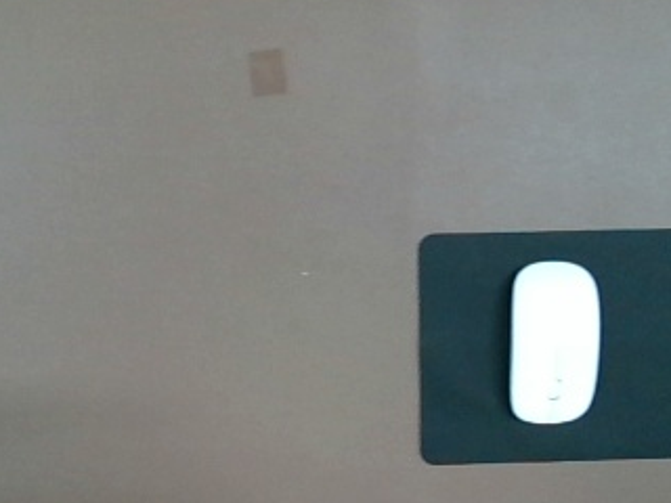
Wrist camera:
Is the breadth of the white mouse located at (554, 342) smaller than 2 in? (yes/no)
no

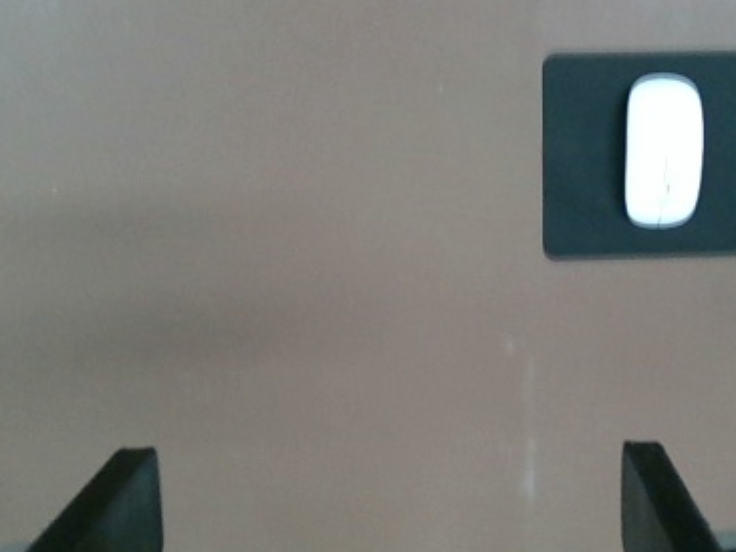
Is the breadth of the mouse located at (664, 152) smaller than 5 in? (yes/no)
yes

